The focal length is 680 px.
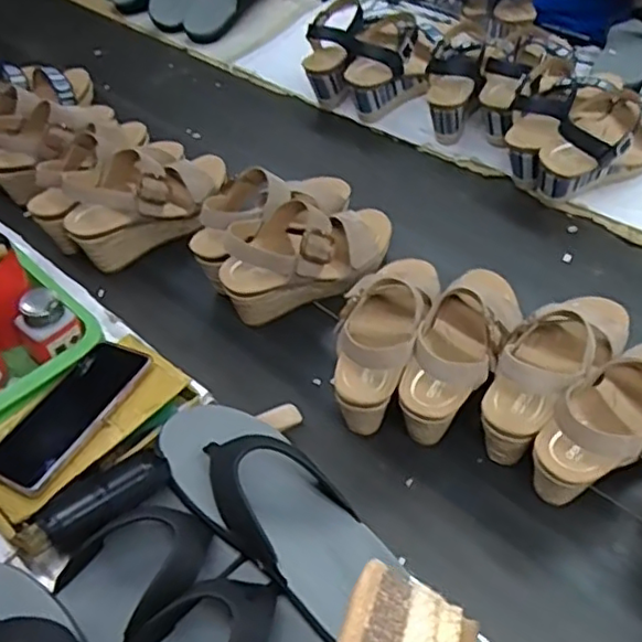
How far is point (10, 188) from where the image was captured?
95.9 centimetres

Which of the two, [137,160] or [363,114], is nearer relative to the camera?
[137,160]

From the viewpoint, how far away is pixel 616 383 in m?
0.69

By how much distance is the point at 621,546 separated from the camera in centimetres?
61.8

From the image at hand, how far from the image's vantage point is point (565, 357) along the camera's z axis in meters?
0.72

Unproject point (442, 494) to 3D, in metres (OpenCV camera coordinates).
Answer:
(0.118, 0.168, 0.656)

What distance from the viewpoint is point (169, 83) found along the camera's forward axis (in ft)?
3.90

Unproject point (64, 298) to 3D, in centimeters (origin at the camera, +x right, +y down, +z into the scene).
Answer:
(-27.1, -2.4, 71.7)

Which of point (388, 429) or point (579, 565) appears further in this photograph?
point (388, 429)

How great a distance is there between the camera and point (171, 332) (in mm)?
781

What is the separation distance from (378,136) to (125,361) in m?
0.58

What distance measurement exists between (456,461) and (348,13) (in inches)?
29.55

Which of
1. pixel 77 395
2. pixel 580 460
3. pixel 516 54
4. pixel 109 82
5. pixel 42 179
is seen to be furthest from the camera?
pixel 109 82

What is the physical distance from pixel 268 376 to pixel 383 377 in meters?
0.15

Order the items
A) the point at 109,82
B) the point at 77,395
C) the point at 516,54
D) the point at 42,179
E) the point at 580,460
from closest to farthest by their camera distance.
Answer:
the point at 580,460 < the point at 77,395 < the point at 42,179 < the point at 516,54 < the point at 109,82

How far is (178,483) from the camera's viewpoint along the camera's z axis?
0.59 metres

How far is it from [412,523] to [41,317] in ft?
1.37

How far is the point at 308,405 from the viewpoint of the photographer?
720 mm

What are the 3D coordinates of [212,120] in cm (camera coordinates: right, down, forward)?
(-17.8, -32.9, 111.4)

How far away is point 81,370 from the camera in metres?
0.69

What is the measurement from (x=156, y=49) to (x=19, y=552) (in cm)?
98.6

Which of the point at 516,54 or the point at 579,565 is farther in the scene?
the point at 516,54

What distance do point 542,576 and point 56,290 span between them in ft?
1.84
